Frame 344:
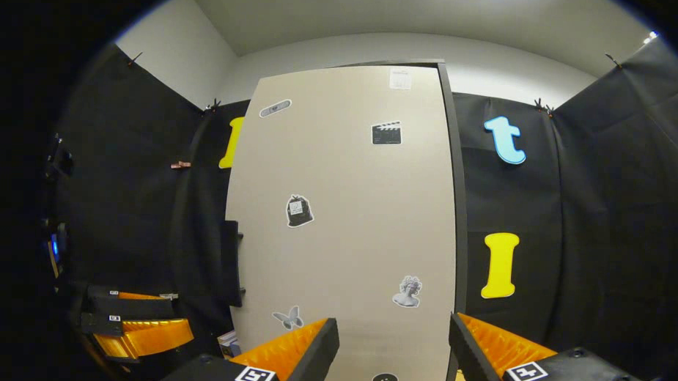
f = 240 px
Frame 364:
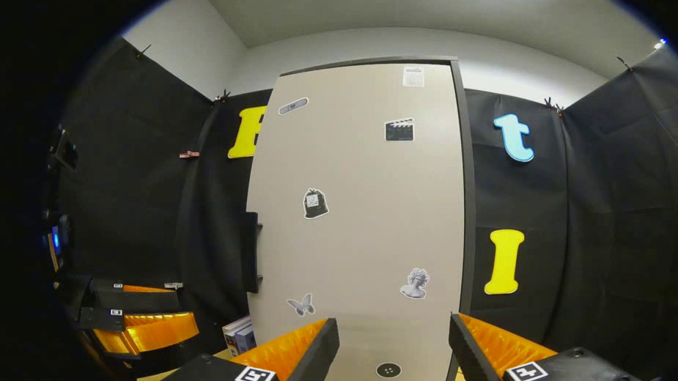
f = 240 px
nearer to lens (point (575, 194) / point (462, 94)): Point (462, 94)
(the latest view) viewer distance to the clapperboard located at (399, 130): 31.0 cm
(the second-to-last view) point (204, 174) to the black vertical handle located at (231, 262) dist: 86.0 cm
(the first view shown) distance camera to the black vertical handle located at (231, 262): 31.1 cm
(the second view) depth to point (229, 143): 101.9 cm
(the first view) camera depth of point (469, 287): 65.4 cm
